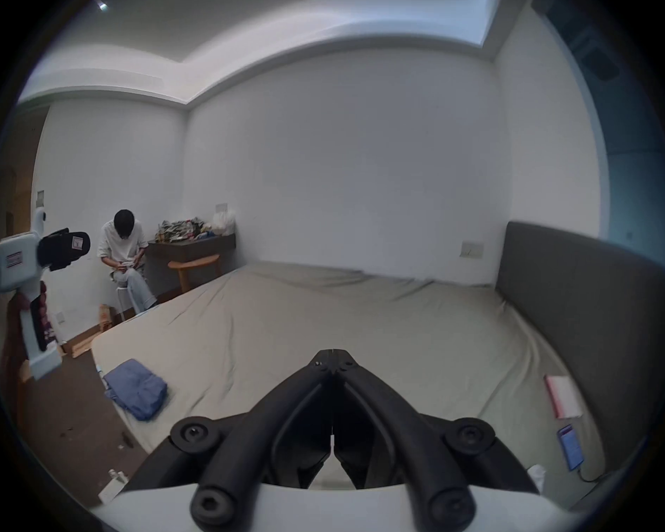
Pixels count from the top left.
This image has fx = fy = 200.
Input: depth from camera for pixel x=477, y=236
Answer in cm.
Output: 115.4 cm
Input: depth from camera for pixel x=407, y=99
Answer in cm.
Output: 103.2 cm
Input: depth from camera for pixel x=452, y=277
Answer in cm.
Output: 128.0 cm
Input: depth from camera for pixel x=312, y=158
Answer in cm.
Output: 136.8 cm
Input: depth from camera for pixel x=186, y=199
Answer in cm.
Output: 189.9 cm
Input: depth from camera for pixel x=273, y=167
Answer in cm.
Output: 147.6 cm
